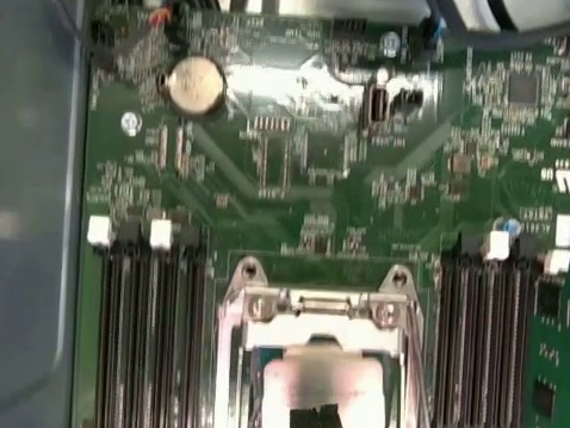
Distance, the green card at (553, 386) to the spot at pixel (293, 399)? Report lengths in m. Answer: 0.088 m
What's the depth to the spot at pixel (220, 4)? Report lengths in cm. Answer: 19.5 cm
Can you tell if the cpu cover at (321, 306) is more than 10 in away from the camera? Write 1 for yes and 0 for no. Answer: 0
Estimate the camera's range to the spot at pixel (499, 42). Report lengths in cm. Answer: 17.2 cm
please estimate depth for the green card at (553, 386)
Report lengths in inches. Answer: 6.0 in
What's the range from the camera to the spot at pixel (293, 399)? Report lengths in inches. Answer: 6.5 in
